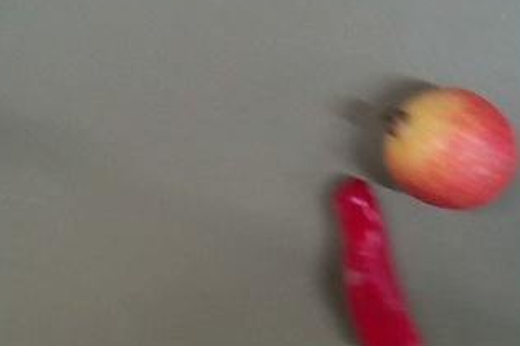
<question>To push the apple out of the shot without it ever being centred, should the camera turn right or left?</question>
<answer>Left.</answer>
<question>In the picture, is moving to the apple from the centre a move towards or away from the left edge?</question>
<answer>Away from.</answer>
